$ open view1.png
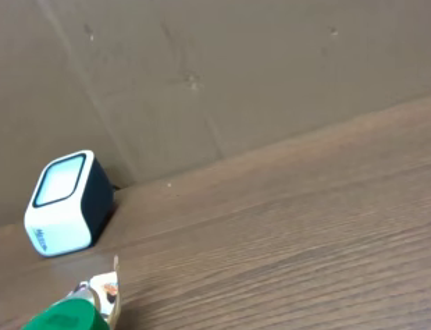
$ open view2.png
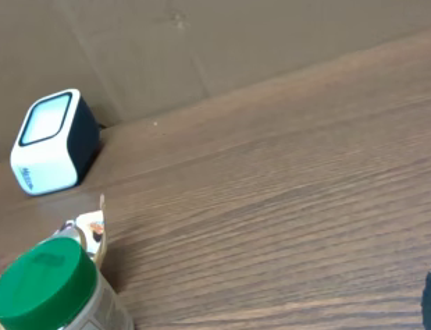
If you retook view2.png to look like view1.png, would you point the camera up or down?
Up.
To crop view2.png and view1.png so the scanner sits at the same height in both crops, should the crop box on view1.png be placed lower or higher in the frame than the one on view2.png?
Lower.
